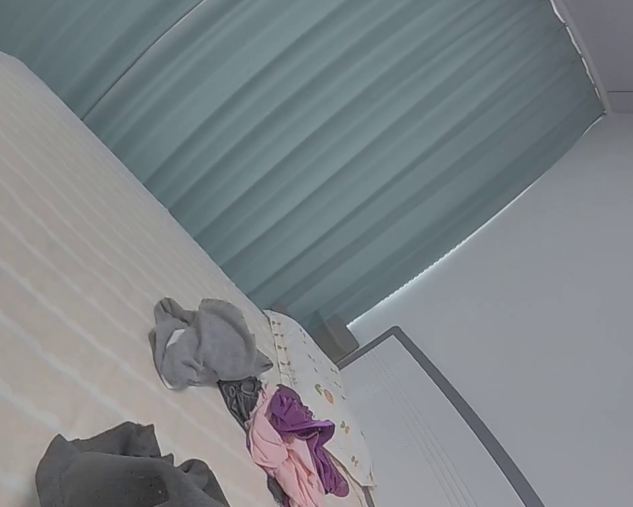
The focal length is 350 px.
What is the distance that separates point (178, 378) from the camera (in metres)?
0.455

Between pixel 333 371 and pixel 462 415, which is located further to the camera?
pixel 333 371

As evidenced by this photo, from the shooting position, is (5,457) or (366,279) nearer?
(5,457)

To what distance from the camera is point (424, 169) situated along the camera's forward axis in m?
1.870

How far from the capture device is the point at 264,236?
1745 millimetres

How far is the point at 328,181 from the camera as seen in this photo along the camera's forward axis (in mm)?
1761

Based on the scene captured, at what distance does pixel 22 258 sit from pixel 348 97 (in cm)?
162.2

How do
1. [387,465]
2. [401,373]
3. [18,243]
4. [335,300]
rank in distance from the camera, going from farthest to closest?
[335,300] → [401,373] → [387,465] → [18,243]

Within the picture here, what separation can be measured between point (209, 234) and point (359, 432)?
1130 millimetres

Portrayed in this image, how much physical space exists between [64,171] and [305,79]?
49.18 inches

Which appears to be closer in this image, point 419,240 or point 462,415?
point 462,415

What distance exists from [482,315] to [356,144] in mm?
939

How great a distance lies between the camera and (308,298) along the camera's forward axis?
188.9cm

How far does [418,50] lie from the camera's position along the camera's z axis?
1.716 metres

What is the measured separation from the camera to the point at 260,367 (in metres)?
0.702

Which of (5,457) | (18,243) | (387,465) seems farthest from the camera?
(387,465)

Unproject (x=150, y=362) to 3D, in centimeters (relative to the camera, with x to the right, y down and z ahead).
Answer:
(-24.1, 15.9, 45.7)

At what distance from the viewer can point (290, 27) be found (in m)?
1.548

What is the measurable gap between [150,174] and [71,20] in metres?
0.870

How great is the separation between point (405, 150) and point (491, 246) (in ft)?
2.080

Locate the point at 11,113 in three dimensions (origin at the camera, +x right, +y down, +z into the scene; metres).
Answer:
(-0.670, -0.386, 0.606)

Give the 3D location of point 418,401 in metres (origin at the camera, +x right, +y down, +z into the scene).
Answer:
(0.401, 0.515, 1.250)

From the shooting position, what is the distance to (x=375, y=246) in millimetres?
1910
